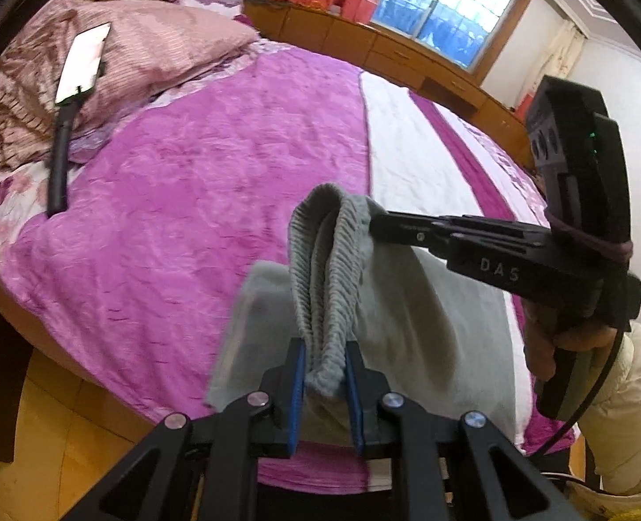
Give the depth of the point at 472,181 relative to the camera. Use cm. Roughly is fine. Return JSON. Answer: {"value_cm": 62}
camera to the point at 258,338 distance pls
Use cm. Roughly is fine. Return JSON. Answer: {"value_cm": 19}
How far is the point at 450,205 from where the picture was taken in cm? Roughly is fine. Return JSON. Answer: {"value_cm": 48}
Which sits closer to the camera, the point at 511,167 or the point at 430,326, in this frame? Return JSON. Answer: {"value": "point at 430,326"}
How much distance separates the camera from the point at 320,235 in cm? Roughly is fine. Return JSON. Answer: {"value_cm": 15}
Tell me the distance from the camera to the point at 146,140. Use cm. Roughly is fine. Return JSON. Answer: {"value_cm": 29}
